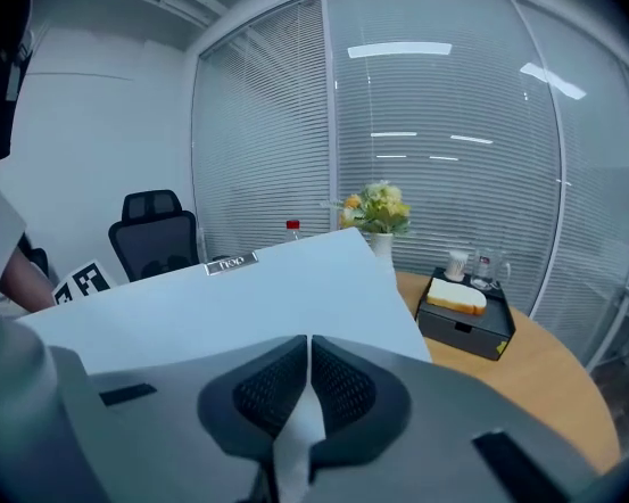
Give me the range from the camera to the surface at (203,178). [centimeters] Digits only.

105.3

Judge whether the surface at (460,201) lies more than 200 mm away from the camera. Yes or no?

Yes

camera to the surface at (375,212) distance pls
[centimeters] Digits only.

34.9

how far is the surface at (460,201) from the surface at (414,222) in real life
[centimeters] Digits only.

20.6

